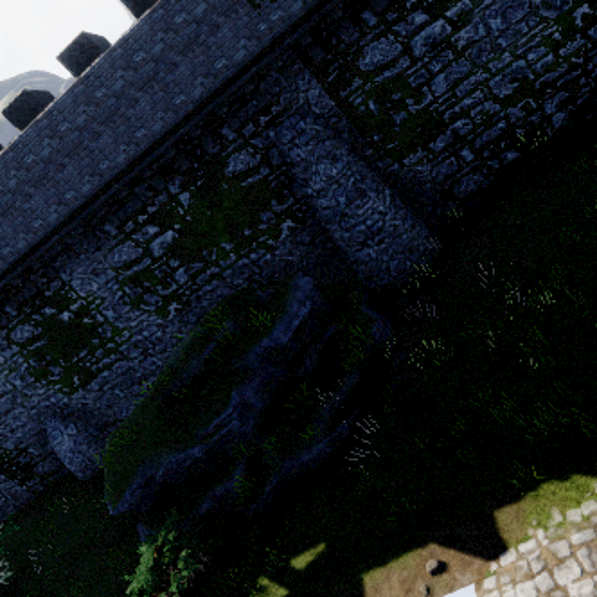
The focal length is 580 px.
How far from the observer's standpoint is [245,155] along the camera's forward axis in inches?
652

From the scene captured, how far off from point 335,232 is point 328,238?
1.24m

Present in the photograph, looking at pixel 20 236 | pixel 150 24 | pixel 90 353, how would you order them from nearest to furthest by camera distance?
pixel 150 24
pixel 20 236
pixel 90 353

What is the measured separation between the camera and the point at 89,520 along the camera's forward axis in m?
20.5

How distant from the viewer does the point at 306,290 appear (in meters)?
16.5

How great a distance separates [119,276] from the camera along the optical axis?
18.9m

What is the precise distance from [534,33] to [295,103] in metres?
6.63

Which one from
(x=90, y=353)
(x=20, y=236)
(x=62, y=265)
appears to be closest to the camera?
(x=20, y=236)

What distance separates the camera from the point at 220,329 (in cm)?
1607

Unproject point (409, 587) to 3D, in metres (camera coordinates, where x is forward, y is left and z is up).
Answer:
(11.46, -2.00, -5.22)

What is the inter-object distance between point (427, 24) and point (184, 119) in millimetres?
7005

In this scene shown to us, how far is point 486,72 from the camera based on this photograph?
15388 millimetres

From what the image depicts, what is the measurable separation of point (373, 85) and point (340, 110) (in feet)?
3.69

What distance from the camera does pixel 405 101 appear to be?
15771 millimetres

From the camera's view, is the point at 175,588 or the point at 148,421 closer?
the point at 175,588

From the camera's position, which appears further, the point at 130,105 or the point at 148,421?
the point at 148,421

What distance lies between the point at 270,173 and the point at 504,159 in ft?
22.8

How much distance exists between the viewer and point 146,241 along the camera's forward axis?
59.6 feet

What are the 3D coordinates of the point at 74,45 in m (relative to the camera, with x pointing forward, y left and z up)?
(17.94, 7.47, 8.42)

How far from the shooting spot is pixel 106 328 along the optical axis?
66.2 feet

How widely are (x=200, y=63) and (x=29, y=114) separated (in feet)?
27.5

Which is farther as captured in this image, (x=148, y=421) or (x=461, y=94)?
(x=148, y=421)

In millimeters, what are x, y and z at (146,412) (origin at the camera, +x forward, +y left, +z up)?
(17414, 4543, -3261)
